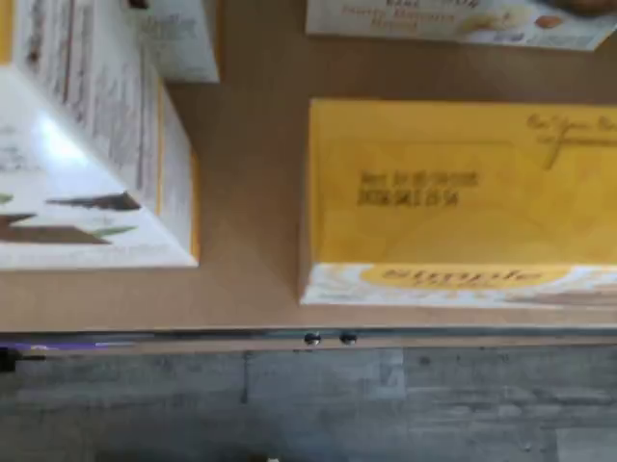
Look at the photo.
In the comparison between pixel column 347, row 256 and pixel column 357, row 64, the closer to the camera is pixel column 347, row 256.
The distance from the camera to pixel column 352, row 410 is 979 mm.
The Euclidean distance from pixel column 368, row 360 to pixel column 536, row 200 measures 866 mm.
